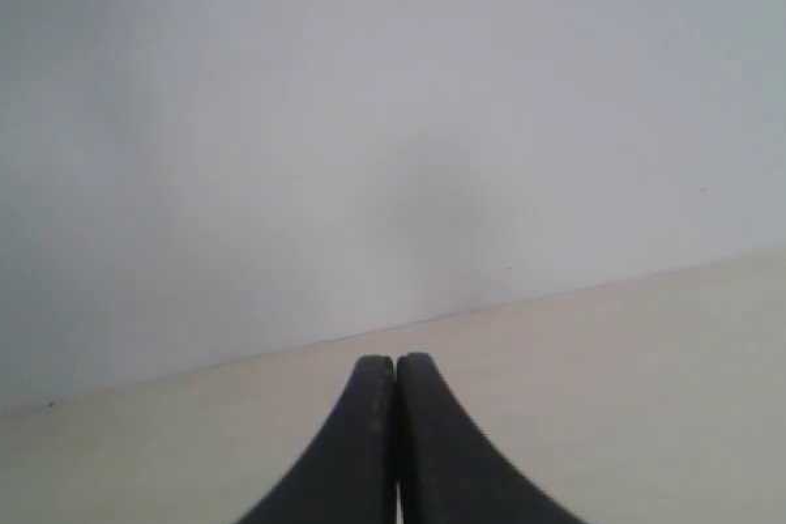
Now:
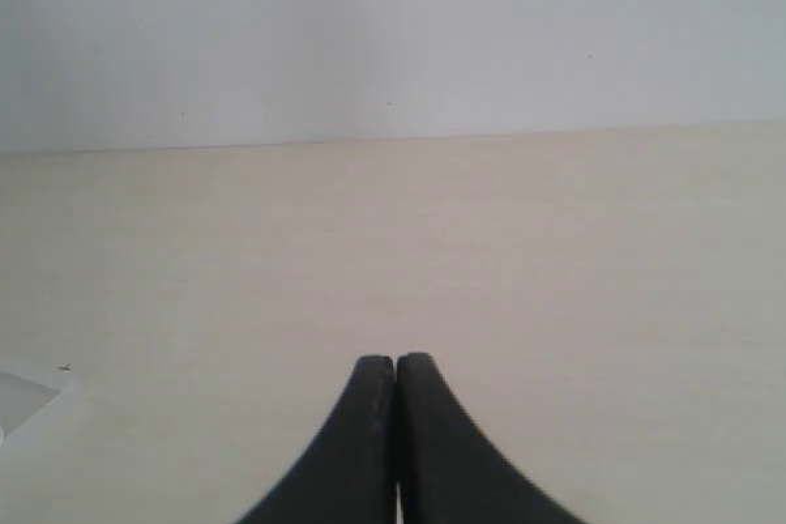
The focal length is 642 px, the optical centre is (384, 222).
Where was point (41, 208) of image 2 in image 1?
[217, 418]
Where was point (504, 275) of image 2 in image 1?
[677, 433]
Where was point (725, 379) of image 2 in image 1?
out of view
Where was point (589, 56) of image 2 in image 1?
[713, 185]
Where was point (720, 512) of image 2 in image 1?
out of view
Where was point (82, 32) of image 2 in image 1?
[239, 253]
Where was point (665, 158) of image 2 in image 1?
out of view
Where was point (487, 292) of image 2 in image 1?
[662, 455]
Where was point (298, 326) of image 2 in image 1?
hidden
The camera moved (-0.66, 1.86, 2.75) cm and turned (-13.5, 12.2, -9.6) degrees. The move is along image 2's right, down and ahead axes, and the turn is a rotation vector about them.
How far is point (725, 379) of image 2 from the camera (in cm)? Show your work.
Match in image 1: out of view, so can't triangulate
Depth by eye ~ 38.6 cm
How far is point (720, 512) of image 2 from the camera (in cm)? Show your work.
Match in image 1: out of view, so can't triangulate
Depth by eye ~ 31.4 cm
